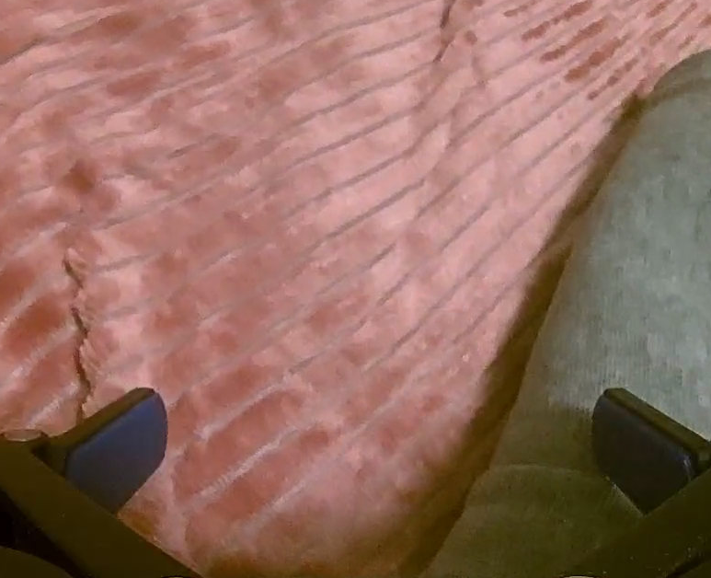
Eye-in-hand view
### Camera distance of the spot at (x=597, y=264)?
Approximately 0.191 meters.

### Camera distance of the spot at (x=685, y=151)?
Approximately 0.219 meters.

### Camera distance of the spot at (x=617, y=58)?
Approximately 0.298 meters.

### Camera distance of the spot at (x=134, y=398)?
Approximately 0.128 meters.

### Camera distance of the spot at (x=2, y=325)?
Approximately 0.160 meters.

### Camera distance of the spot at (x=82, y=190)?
Approximately 0.182 meters.

